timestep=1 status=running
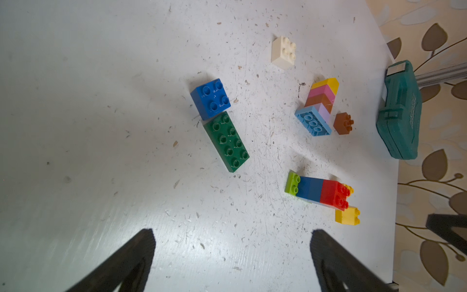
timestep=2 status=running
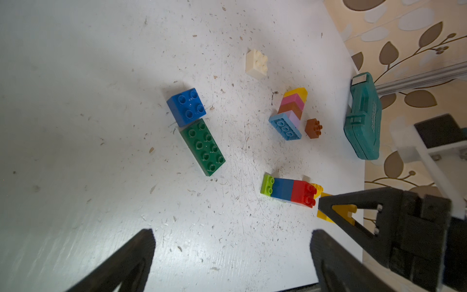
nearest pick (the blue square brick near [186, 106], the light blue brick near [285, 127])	blue square brick
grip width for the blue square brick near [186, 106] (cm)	3.5
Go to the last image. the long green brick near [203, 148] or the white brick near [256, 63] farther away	white brick
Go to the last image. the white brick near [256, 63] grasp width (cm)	3.6
